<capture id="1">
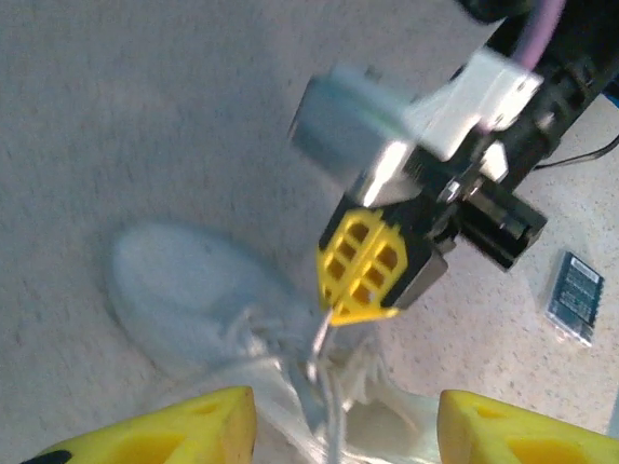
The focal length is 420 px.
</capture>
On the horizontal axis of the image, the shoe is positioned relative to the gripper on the left.
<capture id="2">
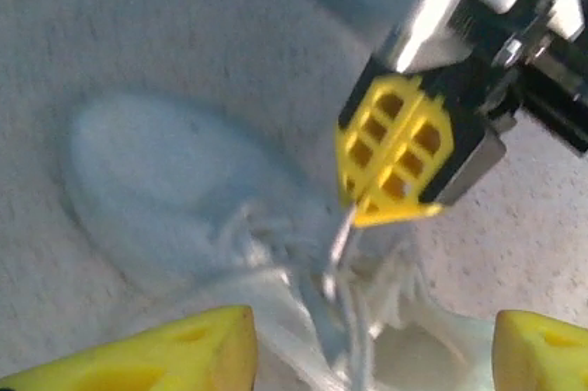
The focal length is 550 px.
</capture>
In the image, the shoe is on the left.
